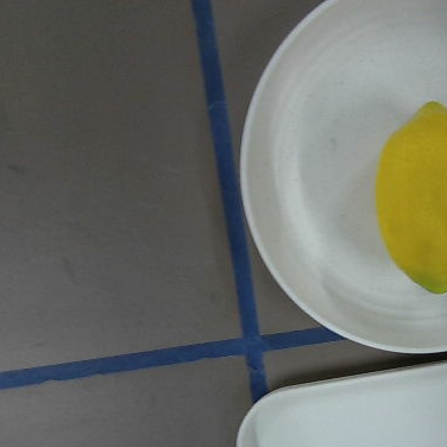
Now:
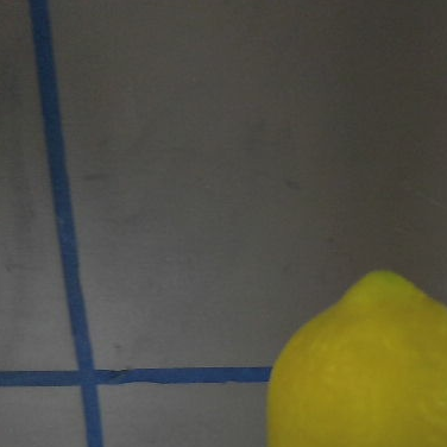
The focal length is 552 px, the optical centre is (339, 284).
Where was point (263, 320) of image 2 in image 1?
[12, 316]
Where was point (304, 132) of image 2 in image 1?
[18, 108]
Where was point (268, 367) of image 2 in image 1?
[28, 367]
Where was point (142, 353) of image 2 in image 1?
out of view
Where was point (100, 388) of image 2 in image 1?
out of view
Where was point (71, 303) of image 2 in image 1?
out of view
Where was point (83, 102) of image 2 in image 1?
out of view
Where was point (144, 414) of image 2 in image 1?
out of view
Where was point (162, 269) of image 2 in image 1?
out of view
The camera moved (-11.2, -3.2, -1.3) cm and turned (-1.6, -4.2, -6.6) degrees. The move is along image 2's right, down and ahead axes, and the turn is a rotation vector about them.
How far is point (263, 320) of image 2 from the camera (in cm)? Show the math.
In image 1: (12, 316)
Lens distortion: small
With the camera's turn undone = (12, 316) rotated by (1.6, 4.2, 6.6) degrees = (64, 266)
Parallax in x = 64 - 263 = -199 px
Pixels from centre = 64 - 339 = -275 px
Depth = (focal length · move right - pixels from centre · move ahead) / parallax = (552 · (-11.2) - (-275) · (-1.3)) / (-199) = (-6182.4 - 357.5) / (-199) = -6539.9 / (-199) = 32.9 cm
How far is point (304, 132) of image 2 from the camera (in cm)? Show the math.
In image 1: (18, 108)
Lens distortion: small
With the camera's turn undone = (18, 108) rotated by (1.6, 4.2, 6.6) degrees = (89, 65)
Parallax in x = 89 - 304 = -215 px
Pixels from centre = 89 - 339 = -250 px
Depth = (focal length · move right - pixels from centre · move ahead) / parallax = (552 · (-11.2) - (-250) · (-1.3)) / (-215) = (-6182.4 - 325) / (-215) = -6507.4 / (-215) = 30.3 cm
